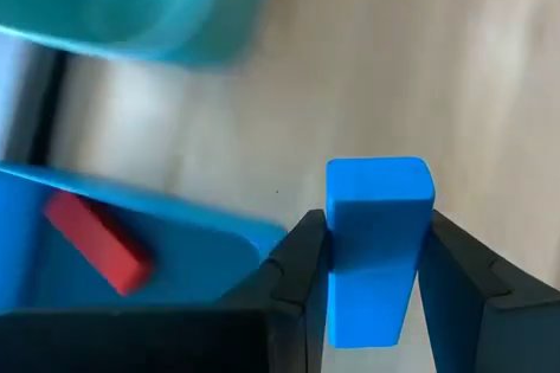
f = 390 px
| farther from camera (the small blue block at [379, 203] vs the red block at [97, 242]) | the red block |
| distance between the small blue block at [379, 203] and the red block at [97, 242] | 21.6 cm |
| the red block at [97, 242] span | 7.8 cm |
